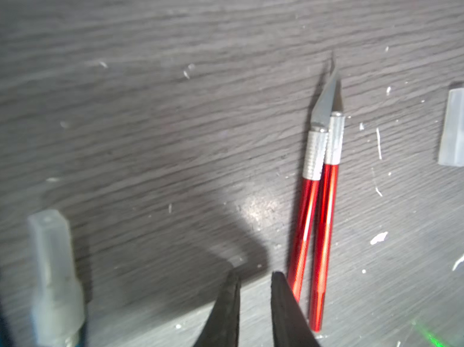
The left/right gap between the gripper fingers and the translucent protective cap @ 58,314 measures 6.2cm left.
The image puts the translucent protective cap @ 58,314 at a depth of 6.5cm.
